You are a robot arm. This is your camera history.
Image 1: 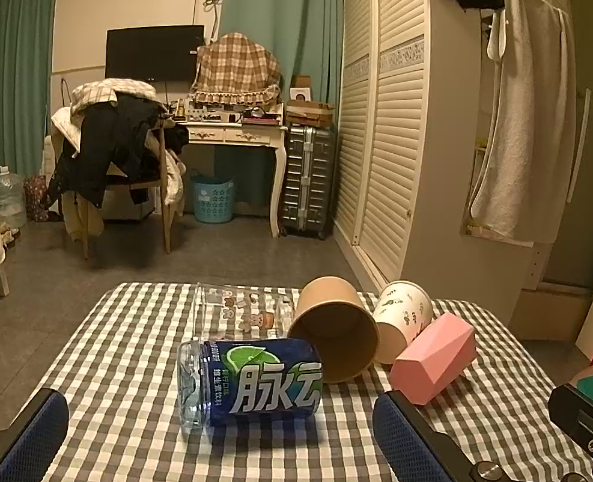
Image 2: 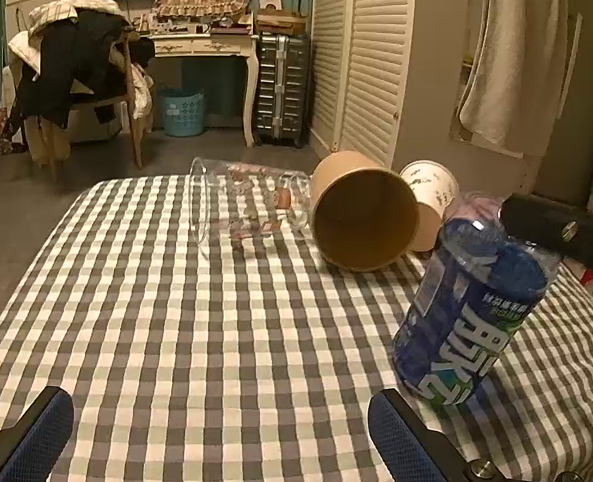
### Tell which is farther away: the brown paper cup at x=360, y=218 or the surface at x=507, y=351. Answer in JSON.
{"answer": "brown paper cup at x=360, y=218"}

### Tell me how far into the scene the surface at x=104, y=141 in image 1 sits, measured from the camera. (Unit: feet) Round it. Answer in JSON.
{"answer_ft": 4}

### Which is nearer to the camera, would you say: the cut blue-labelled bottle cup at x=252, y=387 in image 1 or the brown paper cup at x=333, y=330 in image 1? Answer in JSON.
{"answer": "cut blue-labelled bottle cup"}

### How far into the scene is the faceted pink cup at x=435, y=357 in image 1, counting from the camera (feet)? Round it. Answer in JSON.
{"answer_ft": 1}

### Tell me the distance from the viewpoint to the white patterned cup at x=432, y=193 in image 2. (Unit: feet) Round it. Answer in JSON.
{"answer_ft": 1}

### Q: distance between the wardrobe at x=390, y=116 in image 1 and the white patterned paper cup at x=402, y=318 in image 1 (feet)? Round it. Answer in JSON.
{"answer_ft": 5}

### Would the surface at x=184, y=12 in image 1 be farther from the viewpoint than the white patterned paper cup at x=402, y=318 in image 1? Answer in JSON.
{"answer": true}

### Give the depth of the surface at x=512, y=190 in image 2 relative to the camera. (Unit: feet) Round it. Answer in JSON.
{"answer_ft": 4}

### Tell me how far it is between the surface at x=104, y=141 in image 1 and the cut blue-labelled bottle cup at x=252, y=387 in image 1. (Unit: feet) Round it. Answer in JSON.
{"answer_ft": 5}

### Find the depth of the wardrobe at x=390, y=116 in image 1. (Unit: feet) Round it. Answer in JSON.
{"answer_ft": 5}

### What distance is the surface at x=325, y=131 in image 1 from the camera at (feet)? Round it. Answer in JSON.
{"answer_ft": 7}

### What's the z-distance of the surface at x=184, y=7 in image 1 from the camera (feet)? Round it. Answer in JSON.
{"answer_ft": 7}

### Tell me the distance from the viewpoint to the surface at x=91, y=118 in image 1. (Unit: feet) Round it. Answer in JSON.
{"answer_ft": 4}

